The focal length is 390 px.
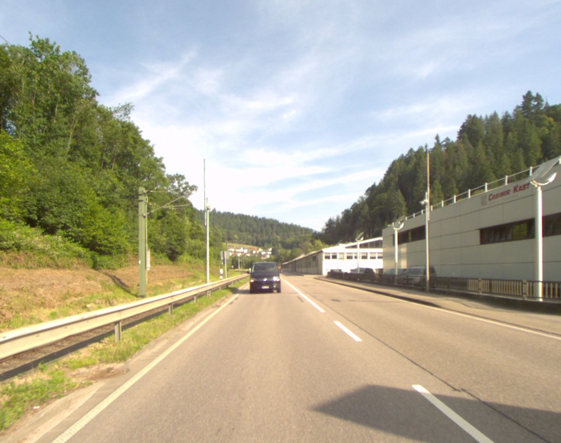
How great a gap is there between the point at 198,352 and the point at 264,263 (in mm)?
16839

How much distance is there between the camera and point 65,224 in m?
31.3

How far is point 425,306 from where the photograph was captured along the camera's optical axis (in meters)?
14.4

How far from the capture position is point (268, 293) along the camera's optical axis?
942 inches

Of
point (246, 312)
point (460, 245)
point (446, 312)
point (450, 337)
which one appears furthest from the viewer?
point (460, 245)

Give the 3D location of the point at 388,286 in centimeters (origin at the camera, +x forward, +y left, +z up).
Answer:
(2575, -716, -447)

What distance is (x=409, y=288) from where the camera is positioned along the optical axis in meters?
21.9

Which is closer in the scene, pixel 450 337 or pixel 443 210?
pixel 450 337

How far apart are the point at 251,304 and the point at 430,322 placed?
8582mm

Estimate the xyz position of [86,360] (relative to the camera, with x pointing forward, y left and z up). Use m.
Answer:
(6.70, 3.54, -2.55)

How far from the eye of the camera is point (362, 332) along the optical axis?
944 cm

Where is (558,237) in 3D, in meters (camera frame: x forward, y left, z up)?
(21.73, -15.17, -1.04)

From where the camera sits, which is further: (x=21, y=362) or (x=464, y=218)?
(x=464, y=218)

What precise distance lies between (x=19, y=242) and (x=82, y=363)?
743 inches

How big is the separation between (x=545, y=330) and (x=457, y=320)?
8.00ft

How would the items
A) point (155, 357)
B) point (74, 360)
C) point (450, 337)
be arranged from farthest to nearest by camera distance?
1. point (450, 337)
2. point (155, 357)
3. point (74, 360)

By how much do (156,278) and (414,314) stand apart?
30465 mm

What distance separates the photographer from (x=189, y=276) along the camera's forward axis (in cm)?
5088

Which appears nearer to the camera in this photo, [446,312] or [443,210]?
[446,312]

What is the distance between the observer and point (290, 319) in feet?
39.7

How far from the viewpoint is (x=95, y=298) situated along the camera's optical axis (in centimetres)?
2146

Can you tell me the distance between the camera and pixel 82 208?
30628 mm

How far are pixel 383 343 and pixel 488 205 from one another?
82.7 feet
